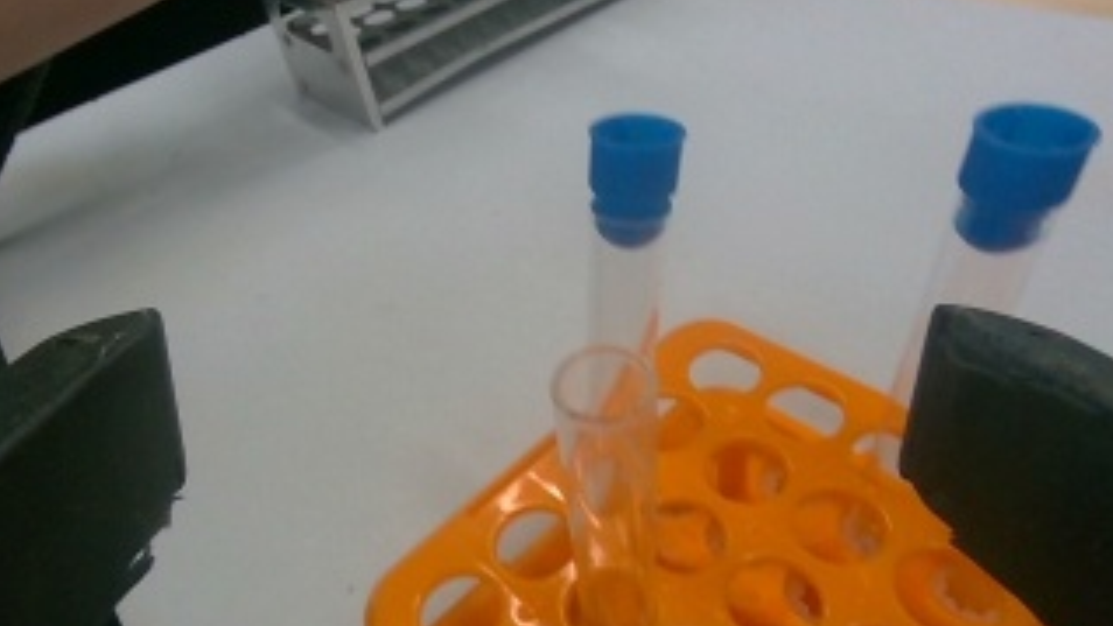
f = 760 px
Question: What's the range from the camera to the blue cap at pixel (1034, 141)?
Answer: The depth is 4.6in.

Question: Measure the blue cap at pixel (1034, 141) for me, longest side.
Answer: 0.9in, roughly.

